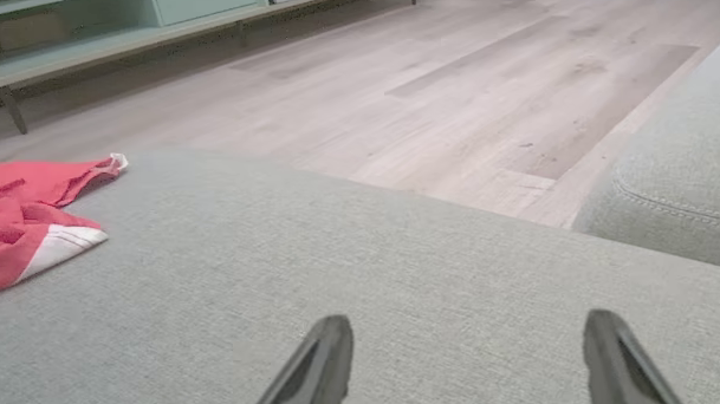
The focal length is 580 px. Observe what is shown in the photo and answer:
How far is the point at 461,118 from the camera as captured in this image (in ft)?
5.298

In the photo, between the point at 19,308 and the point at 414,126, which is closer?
the point at 19,308

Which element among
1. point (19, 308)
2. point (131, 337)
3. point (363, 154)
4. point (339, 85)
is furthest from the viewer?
point (339, 85)

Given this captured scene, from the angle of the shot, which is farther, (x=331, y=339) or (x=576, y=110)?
(x=576, y=110)

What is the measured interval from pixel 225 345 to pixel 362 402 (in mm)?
85

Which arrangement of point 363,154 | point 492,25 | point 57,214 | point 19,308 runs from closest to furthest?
point 19,308, point 57,214, point 363,154, point 492,25

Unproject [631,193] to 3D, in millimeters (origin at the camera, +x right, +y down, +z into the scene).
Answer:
(236, -10, 484)

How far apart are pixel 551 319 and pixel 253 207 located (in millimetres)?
247

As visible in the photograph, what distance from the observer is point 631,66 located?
185.4 centimetres

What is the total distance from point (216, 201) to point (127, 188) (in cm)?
9.8

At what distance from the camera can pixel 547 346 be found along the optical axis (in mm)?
254

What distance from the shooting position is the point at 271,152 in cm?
154.5

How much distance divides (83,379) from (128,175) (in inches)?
11.28

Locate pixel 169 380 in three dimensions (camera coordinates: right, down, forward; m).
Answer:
(-0.087, 0.083, 0.276)

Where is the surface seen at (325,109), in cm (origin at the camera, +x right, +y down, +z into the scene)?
(-9.3, -26.6, 180.3)

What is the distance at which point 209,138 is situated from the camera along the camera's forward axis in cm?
168.7

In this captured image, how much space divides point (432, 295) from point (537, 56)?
1932 mm

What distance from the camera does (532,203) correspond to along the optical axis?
1148 millimetres

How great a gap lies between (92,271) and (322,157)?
111.5cm

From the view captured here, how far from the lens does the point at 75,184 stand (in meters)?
0.515

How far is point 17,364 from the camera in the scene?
12.17 inches

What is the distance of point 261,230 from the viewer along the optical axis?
15.82 inches

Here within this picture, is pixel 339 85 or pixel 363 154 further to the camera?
pixel 339 85
